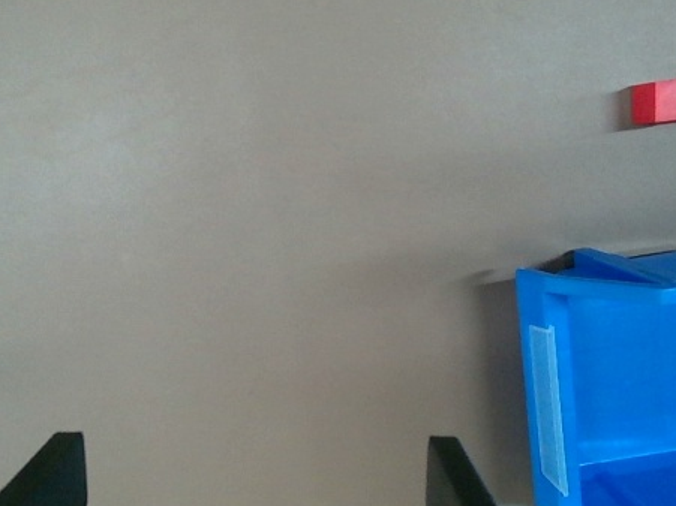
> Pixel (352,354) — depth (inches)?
22.3 in
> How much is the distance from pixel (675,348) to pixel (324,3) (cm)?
47.3 cm
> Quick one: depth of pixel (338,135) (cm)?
53.3 cm
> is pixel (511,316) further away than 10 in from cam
Yes
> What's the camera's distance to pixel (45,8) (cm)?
49.4 cm
